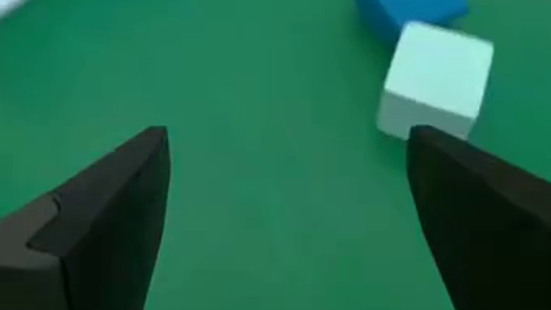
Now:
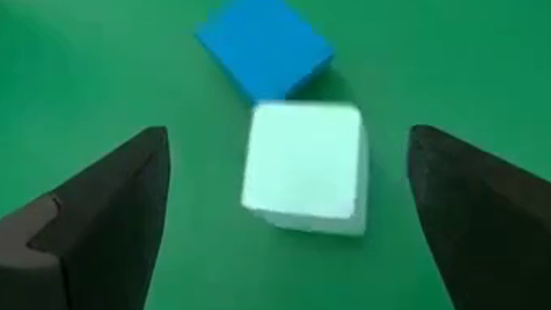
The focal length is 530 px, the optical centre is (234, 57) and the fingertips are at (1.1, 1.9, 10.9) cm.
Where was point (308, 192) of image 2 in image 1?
[441, 91]
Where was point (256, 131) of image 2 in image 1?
[404, 40]
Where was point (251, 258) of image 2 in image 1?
[355, 150]
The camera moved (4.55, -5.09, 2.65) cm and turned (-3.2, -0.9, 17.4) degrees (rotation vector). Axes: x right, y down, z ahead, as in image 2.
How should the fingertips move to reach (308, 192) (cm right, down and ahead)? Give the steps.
Match in image 1: (441, 91)
Lens distortion: small
With the camera's turn undone = (441, 91) rotated by (3.2, 0.9, -17.4) degrees = (447, -3)
Shift in y = -3 - 192 = -195 px
Pixels from centre = -3 - 57 = -60 px
Depth = (focal length · move down - pixels from centre · move ahead) / shift = (530 · (-5.09) - (-60) · 2.65) / (-195) = (-2697.7 - (-159)) / (-195) = -2538.7 / (-195) = 13.0 cm
Right of the camera = (x - centre x) · depth / focal length = (308 - 234) · 13.0 / 530 = 1.8 cm
Down from the camera = (y - centre y) · depth / focal length = (192 - 57) · 13.0 / 530 = 3.3 cm
Offset = (right, down, depth) - fingertips = (1.8, 3.3, 13.0) - (1.1, 1.9, 10.9) = (0.7, 1.4, 2.1) cm
Would closing now pinch that exact spot? no
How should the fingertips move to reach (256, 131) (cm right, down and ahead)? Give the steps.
Match in image 1: (404, 40)
Lens distortion: small
With the camera's turn undone = (404, 40) rotated by (3.2, 0.9, -17.4) degrees = (397, -41)
Shift in y = -41 - 131 = -172 px
Pixels from centre = -41 - 57 = -98 px
Depth = (focal length · move down - pixels from centre · move ahead) / shift = (530 · (-5.09) - (-98) · 2.65) / (-172) = (-2697.7 - (-259.7)) / (-172) = -2438 / (-172) = 14.2 cm
Right of the camera = (x - centre x) · depth / focal length = (256 - 234) · 14.2 / 530 = 0.6 cm
Down from the camera = (y - centre y) · depth / focal length = (131 - 57) · 14.2 / 530 = 2.0 cm
Offset = (right, down, depth) - fingertips = (0.6, 2.0, 14.2) - (1.1, 1.9, 10.9) = (-0.5, 0.1, 3.3) cm
Would closing now pinch that exact spot? no
